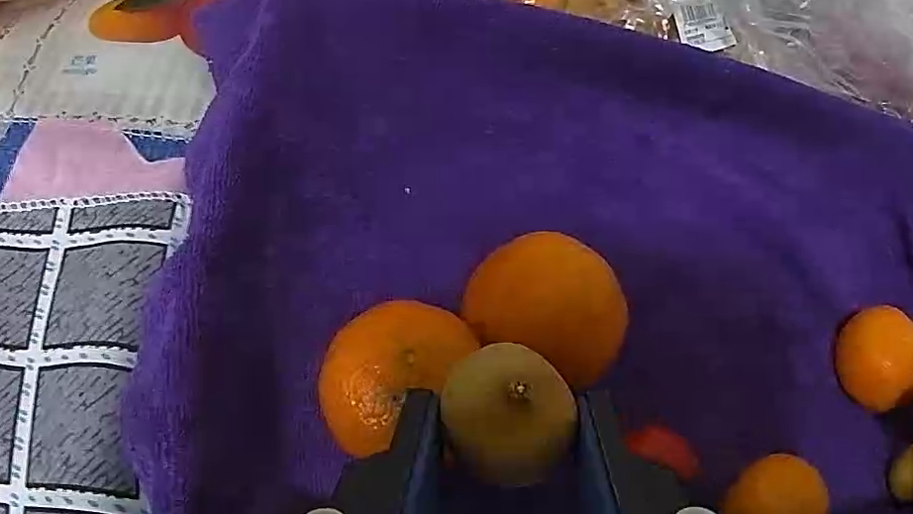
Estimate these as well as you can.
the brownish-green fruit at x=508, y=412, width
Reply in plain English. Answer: Roughly 2.7 cm.
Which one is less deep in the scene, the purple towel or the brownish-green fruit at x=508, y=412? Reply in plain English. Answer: Pretty sure it's the brownish-green fruit.
